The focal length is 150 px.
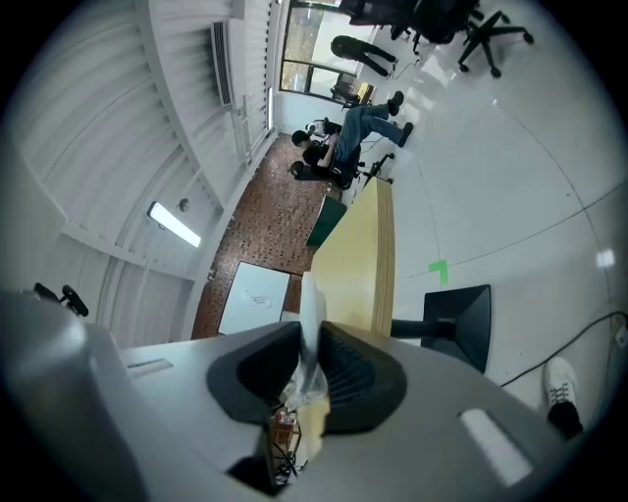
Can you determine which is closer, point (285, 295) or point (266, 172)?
point (285, 295)

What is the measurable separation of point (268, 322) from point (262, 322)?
8.9cm

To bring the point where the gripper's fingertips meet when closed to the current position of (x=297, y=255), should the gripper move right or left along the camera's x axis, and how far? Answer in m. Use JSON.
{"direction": "left", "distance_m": 0.314}

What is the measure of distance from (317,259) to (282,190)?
10.989ft

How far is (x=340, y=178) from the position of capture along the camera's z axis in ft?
5.651

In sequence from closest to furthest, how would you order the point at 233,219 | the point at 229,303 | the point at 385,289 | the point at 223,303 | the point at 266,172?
1. the point at 385,289
2. the point at 229,303
3. the point at 223,303
4. the point at 233,219
5. the point at 266,172

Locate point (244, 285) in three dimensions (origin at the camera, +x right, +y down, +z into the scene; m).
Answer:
(-1.093, 0.580, 2.211)

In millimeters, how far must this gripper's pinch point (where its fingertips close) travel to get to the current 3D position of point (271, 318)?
2307

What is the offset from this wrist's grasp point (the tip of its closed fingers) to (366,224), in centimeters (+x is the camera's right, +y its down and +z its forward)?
(10.4, -10.0, 15.2)

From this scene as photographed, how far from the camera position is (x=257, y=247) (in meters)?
2.983

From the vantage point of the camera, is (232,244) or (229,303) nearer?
(229,303)

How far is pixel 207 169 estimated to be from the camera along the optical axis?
2284 mm

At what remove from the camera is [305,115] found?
3698mm

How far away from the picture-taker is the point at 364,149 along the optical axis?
98.12 inches

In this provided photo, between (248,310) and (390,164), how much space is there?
2.824 meters

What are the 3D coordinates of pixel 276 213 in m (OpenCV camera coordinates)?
(-0.854, -0.840, 3.310)

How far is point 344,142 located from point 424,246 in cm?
130.3

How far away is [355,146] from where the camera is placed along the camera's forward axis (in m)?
1.392

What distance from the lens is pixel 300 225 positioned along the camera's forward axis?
129.72 inches

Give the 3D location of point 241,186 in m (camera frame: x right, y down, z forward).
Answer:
(-1.797, -1.585, 3.363)

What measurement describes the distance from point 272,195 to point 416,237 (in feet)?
10.778

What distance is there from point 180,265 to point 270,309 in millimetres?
1888

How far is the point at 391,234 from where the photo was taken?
8.52 inches

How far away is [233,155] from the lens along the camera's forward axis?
9.558ft

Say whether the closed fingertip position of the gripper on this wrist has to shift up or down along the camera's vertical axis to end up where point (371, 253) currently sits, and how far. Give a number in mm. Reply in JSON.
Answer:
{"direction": "up", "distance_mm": 47}

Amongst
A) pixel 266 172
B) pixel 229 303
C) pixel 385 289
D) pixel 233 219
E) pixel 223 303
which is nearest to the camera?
pixel 385 289

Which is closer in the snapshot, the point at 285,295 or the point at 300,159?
the point at 285,295
